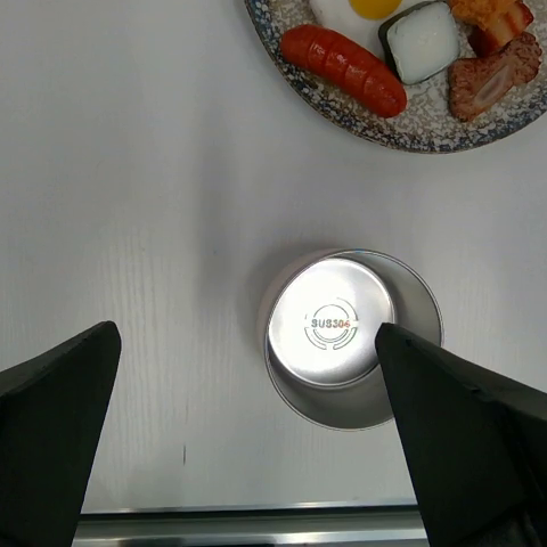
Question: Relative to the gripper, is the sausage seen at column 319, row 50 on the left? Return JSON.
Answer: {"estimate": false}

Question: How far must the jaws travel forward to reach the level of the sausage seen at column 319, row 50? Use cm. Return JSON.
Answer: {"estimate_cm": 21.7}

